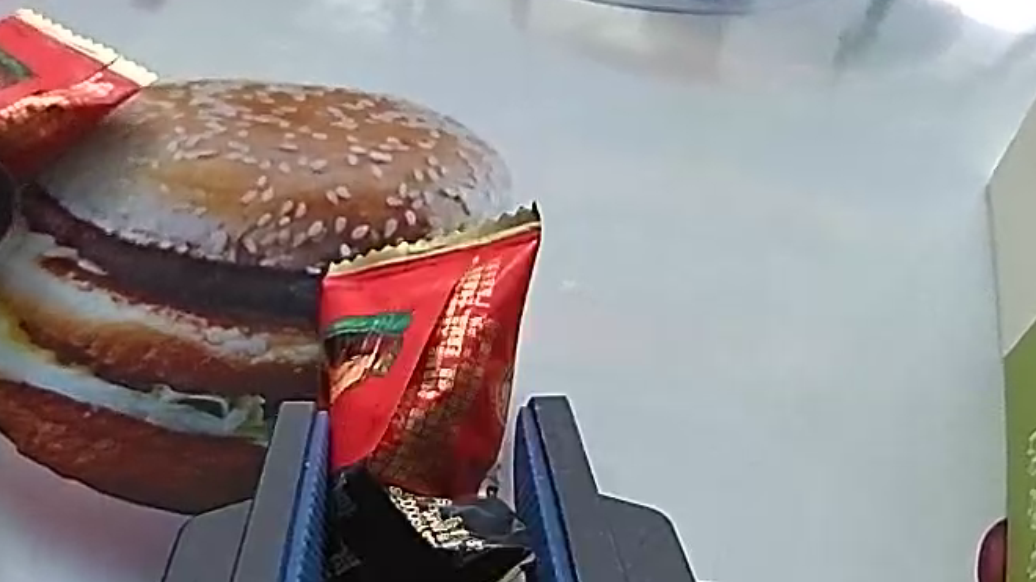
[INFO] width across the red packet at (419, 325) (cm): 2.7
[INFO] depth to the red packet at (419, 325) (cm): 12.3
